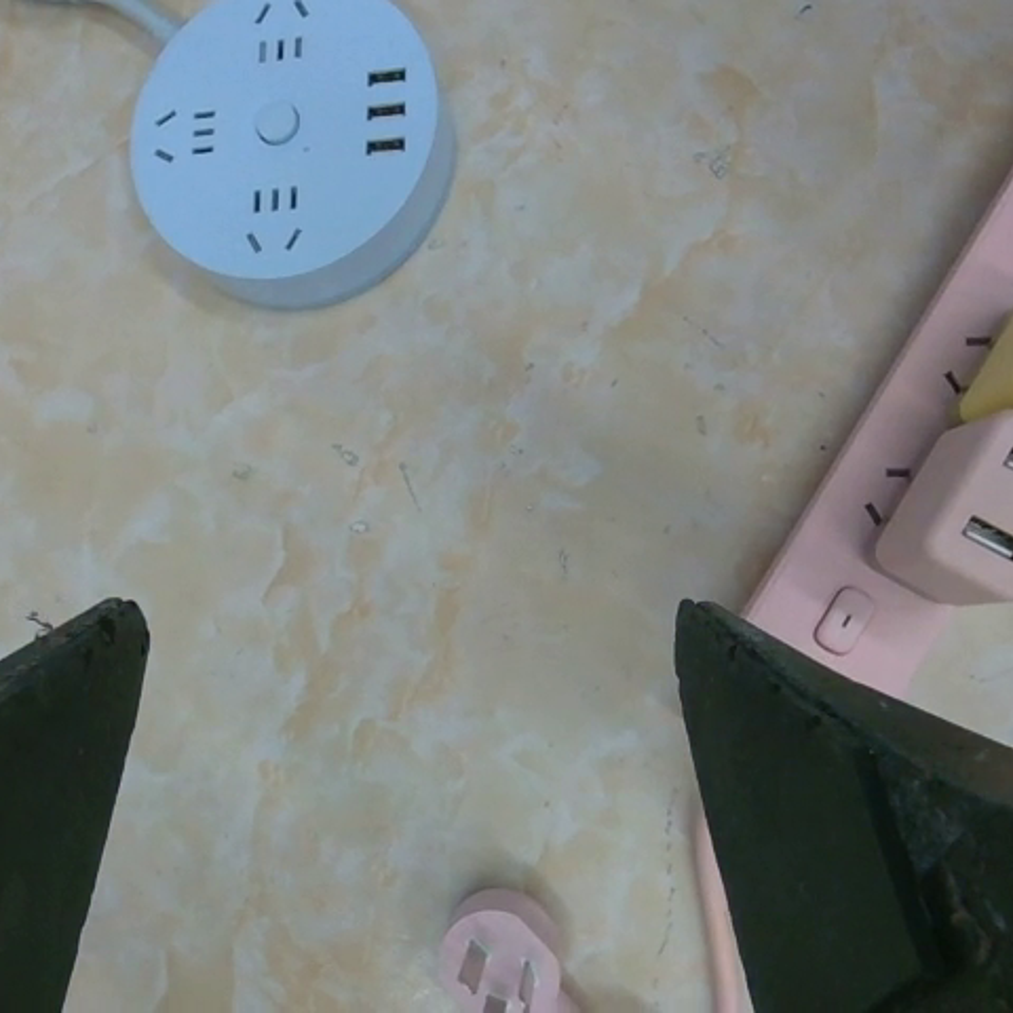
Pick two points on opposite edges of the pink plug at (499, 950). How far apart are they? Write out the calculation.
Real span ≈ 3.4 cm
Edges: (442, 950), (556, 950)
Span in the image = 556 − 442 = 114 px
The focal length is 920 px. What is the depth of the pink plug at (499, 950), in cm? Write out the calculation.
Depth = focal length × real span / span in the image = 920 × 3.4 / 114 = 27.4 cm
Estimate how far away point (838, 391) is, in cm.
27.9
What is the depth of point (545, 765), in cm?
28.5
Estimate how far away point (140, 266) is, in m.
0.338
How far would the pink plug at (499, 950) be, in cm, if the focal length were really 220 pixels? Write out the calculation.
Depth = focal length × real span / span in the image = 220 × 3.4 / 114 = 6.6 cm
